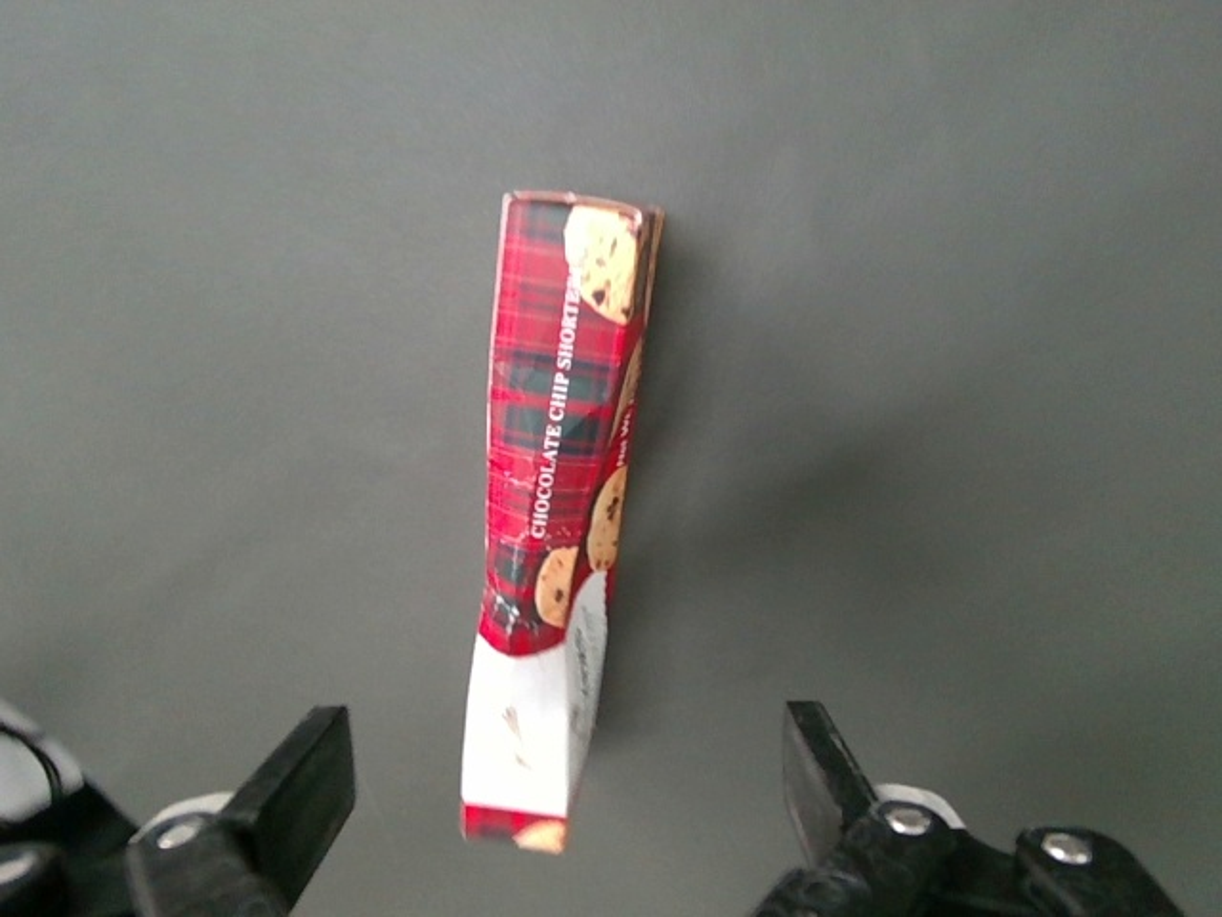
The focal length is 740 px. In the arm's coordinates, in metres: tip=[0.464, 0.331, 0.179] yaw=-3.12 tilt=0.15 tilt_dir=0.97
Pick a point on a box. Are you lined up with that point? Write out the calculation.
Box: pixel (558, 478)
Going straight down, the gripper lands at: (611, 508)
Offset right in the image ≈ -0.016 m
Offset up in the image ≈ 0.021 m
Image right, in the arm's axes = (cos(yaw), sin(yaw)) = (cos(-3.12), sin(-3.12)) = (-1.000, -0.022)
Image up, in the arm's axes = (-sin(yaw), cos(yaw)) = (0.022, -1.000)
Move = offset right · image right + offset up · image up = -0.016 · (-1.000, -0.022) + 0.021 · (0.022, -1.000) = (0.016, -0.021) m
Goal = tip + move = (0.464, 0.331) + (0.016, -0.021) = (0.480, 0.310) m
Distance to move = √(0.016² + (-0.021)²) = 0.026 m
Lined up (within 0.02 m)? 0.026 ≥ 0.02, so no
